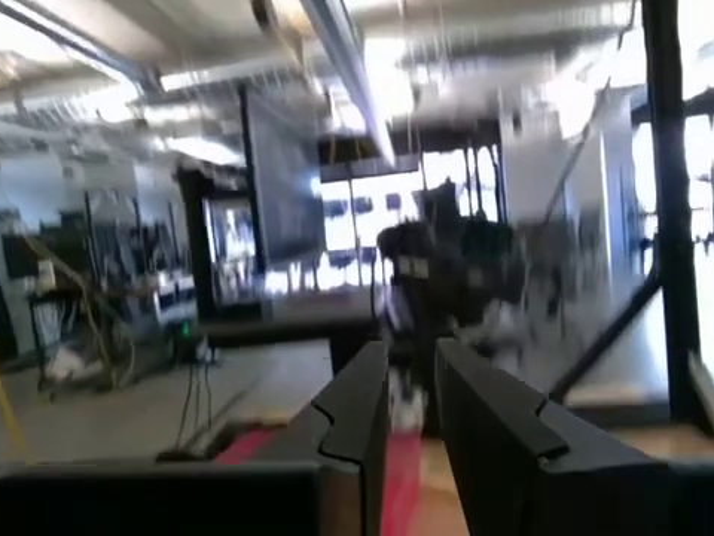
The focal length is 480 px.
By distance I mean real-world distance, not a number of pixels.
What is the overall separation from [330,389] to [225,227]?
1.21 m

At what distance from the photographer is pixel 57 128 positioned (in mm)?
4319

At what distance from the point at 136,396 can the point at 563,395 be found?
163.47 inches

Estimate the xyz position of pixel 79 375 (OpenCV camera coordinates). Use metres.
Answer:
(-2.679, 1.043, 4.642)

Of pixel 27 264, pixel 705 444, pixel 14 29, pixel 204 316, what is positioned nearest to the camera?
pixel 705 444

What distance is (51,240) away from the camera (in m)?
4.55

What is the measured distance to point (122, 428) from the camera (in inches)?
133.99

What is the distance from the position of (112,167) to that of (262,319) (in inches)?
167.14

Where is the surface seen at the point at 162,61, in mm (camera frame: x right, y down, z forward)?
(-1572, -1670, 3916)

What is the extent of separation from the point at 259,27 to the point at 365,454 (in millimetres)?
4055

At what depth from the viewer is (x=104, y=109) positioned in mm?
4188

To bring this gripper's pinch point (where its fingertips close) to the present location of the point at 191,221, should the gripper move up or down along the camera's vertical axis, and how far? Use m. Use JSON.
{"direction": "up", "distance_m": 0.138}

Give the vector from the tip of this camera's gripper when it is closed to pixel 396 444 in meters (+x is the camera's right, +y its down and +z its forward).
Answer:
(0.041, 0.211, 0.520)

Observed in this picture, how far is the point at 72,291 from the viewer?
15.044 ft

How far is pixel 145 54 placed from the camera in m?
3.81

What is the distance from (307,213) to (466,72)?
3.04 m

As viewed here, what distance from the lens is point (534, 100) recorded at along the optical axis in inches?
154.72

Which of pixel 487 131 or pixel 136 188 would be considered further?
pixel 136 188

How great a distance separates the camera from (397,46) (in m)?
3.81

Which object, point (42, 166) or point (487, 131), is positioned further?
point (42, 166)

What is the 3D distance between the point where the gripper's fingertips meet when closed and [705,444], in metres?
0.74

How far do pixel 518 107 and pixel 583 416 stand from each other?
3703 millimetres

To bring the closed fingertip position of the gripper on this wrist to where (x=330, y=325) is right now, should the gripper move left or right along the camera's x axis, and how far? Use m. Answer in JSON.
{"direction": "left", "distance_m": 0.073}

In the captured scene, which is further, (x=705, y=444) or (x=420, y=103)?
(x=420, y=103)

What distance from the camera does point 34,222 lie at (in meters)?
4.55

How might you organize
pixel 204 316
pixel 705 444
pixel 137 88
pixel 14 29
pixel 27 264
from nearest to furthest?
pixel 705 444 < pixel 204 316 < pixel 14 29 < pixel 137 88 < pixel 27 264

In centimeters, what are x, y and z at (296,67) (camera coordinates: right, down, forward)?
(-48.9, -162.6, 392.9)
